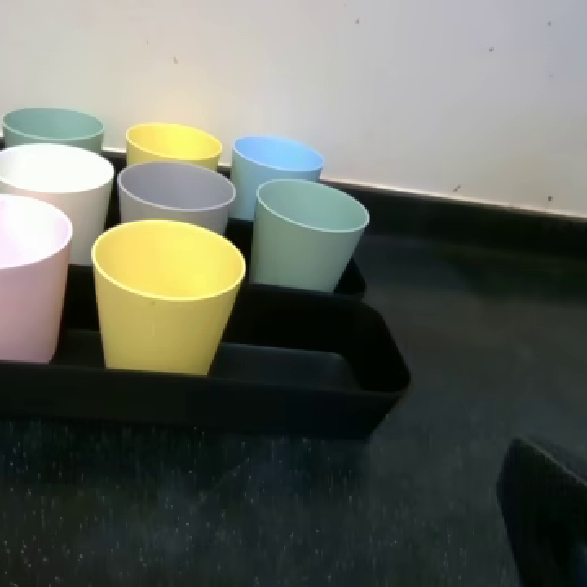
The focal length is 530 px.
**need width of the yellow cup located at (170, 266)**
65 mm

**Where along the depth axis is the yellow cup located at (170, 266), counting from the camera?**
298 mm

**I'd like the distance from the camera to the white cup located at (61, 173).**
358 mm

